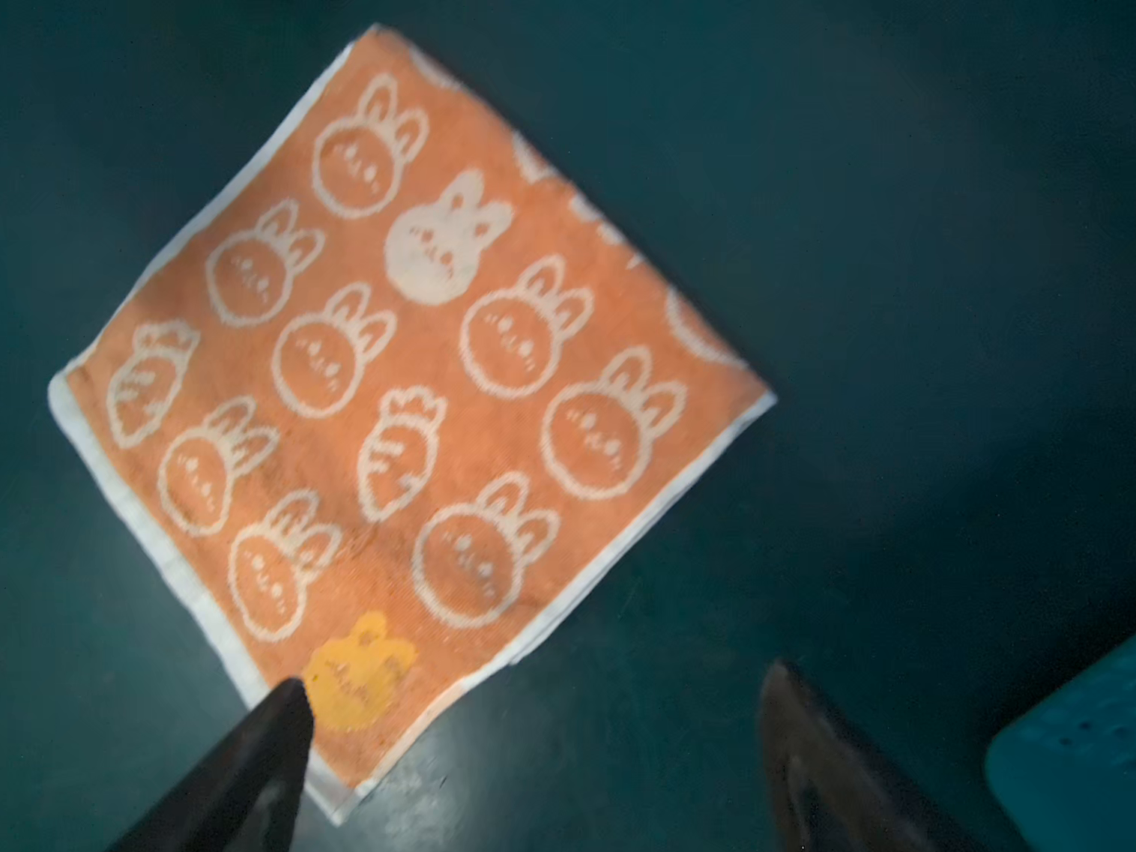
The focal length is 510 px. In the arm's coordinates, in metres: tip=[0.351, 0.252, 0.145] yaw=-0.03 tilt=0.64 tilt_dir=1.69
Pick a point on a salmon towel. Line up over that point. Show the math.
Salmon towel: pixel (399, 395)
Where the gripper would land: (539, 596)
Error right in the picture ≈ -0.066 m
Error up in the picture ≈ 0.086 m
Picture right, in the arm's axes = (cos(yaw), sin(yaw)) = (cos(-0.03), sin(-0.03)) = (1.000, -0.030)
Picture up, in the arm's axes = (-sin(yaw), cos(yaw)) = (0.030, 1.000)
Move = error right × picture right + error up × picture up = -0.066 × (1.000, -0.030) + 0.086 × (0.030, 1.000) = (-0.063, 0.088) m
Goal = tip + move = (0.351, 0.252) + (-0.063, 0.088) = (0.288, 0.340) m
Length of the move = √((-0.063)² + 0.088²) = 0.108 m
Already lined up (within 0.02 m)? 0.108 ≥ 0.02, so no
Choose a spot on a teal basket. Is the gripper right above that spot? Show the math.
Teal basket: pixel (1107, 772)
Where the gripper would land: (539, 596)
Error right in the picture ≈ 0.169 m
Error up in the picture ≈ -0.038 m
Picture right, in the arm's axes = (cos(yaw), sin(yaw)) = (cos(-0.03), sin(-0.03)) = (1.000, -0.030)
Picture up, in the arm's axes = (-sin(yaw), cos(yaw)) = (0.030, 1.000)
Move = error right × picture right + error up × picture up = 0.169 × (1.000, -0.030) + (-0.038) × (0.030, 1.000) = (0.168, -0.043) m
Goal = tip + move = (0.351, 0.252) + (0.168, -0.043) = (0.519, 0.209) m
Length of the move = √(0.168² + (-0.043)²) = 0.173 m
Lined up (within 0.02 m)? 0.173 ≥ 0.02, so no
